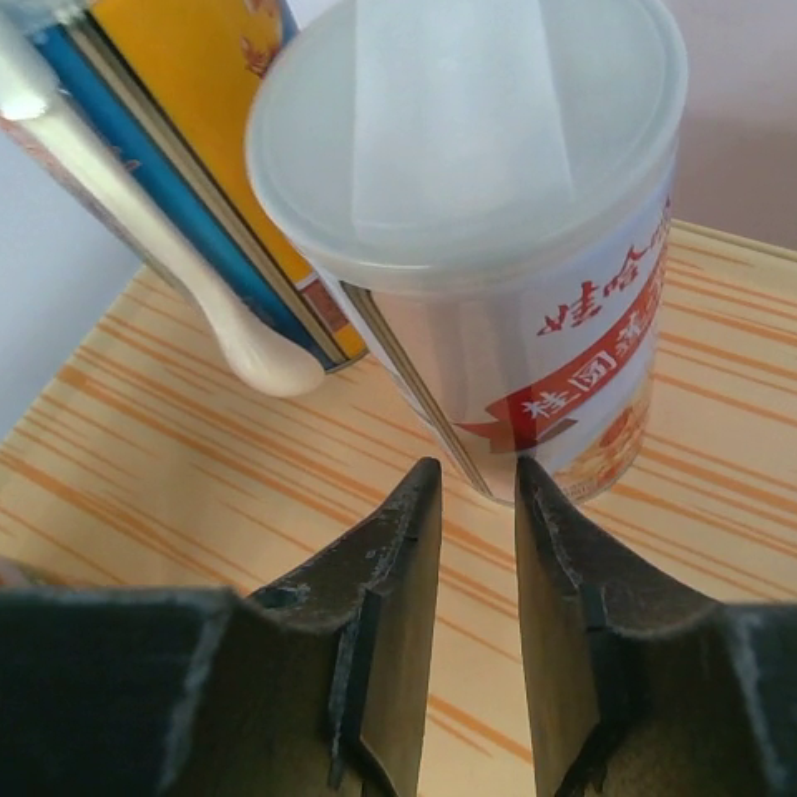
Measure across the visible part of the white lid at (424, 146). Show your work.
Real span ≈ 6.2 cm
Opposite edges: (248, 146), (674, 146)
Span in the image = 674 - 248 = 426 px
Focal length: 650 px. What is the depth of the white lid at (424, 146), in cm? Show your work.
Distance from the camera = focal length · real span / span in the image = 650 · 6.2 / 426 = 9.5 cm
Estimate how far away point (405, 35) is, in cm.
9.8
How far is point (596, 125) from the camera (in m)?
0.088
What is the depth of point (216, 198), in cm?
13.9
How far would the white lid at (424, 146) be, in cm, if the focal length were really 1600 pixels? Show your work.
Distance from the camera = focal length · real span / span in the image = 1600 · 6.2 / 426 = 23.3 cm
